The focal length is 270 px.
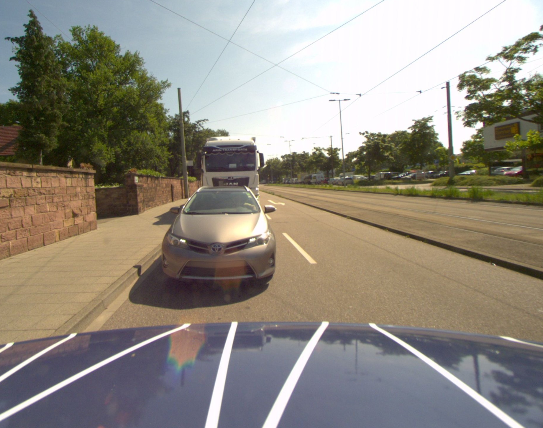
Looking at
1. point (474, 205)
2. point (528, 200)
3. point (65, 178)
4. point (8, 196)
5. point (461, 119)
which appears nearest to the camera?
point (8, 196)

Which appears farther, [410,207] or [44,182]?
[410,207]

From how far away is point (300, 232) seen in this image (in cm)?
894

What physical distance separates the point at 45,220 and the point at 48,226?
171 millimetres

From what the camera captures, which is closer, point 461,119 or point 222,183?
point 222,183

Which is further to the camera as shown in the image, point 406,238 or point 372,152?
point 372,152

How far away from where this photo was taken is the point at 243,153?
1128cm

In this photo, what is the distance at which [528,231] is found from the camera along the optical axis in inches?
313

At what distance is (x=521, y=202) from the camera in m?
12.1

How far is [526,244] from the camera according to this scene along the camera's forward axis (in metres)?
6.75

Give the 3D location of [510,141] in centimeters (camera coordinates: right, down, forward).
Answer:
(2427, -774, 3092)

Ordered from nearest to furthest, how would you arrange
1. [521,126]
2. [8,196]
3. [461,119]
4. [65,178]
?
[8,196]
[65,178]
[461,119]
[521,126]

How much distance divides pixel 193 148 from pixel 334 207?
31.4 meters

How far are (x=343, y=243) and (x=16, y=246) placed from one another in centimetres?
760

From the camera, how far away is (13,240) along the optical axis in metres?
4.97

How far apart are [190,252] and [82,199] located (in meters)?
6.25

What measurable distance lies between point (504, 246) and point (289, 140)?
5572 cm

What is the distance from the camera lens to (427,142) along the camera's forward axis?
4185 centimetres

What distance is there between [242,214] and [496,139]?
122ft

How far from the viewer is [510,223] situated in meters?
9.12

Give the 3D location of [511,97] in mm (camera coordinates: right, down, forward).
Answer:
(17599, -8813, 22059)

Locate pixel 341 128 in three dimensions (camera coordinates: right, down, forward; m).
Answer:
(7.49, -9.53, 30.31)

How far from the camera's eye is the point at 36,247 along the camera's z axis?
5619mm
